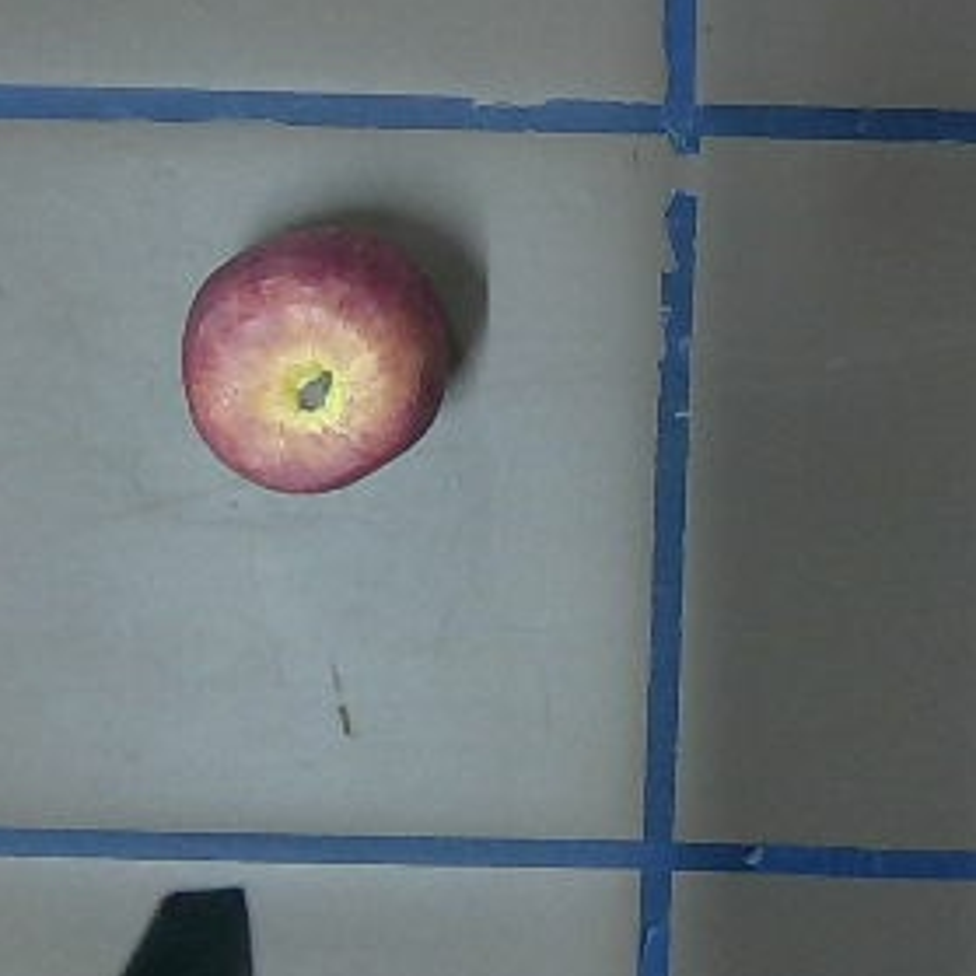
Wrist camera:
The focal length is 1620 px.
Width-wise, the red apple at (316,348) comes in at 75 millimetres.
